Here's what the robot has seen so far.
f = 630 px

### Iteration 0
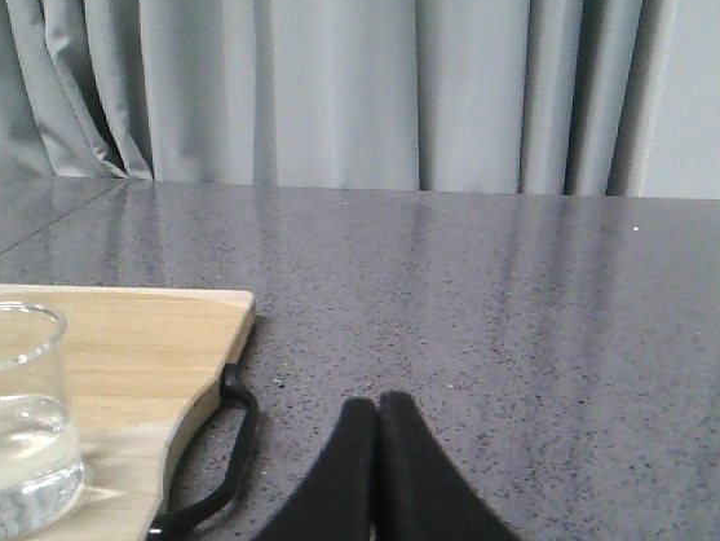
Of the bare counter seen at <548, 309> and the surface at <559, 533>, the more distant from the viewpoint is the bare counter seen at <548, 309>.
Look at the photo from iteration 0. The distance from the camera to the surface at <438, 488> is 8.2 cm.
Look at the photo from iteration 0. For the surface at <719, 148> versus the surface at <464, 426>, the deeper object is the surface at <719, 148>.

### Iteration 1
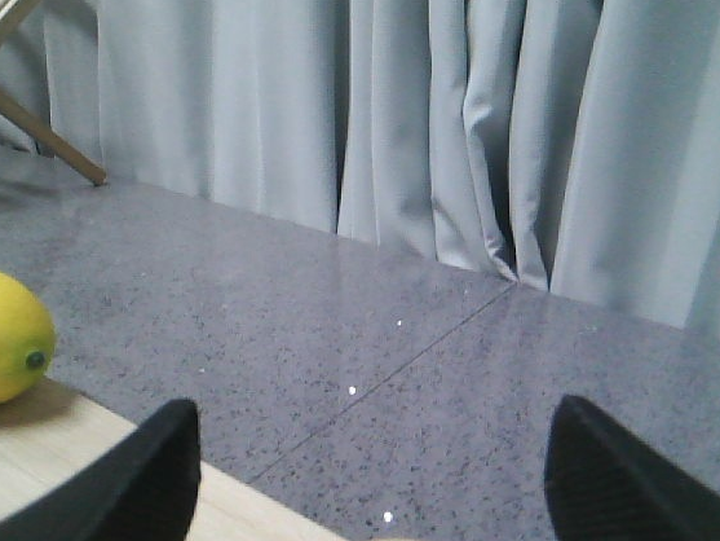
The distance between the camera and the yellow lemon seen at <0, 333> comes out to 28.5 cm.
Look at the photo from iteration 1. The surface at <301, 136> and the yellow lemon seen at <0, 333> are 40.9 cm apart.
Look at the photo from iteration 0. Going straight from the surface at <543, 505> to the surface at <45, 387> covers 18.1 cm.
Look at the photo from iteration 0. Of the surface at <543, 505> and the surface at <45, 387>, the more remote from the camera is the surface at <543, 505>.
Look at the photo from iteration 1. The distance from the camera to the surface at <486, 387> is 38.3 cm.
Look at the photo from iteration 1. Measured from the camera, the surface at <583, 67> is 47.8 cm away.
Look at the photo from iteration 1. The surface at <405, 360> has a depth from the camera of 41.0 cm.
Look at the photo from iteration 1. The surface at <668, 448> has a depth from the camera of 33.3 cm.
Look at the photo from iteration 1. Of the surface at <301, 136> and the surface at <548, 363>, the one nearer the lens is the surface at <548, 363>.
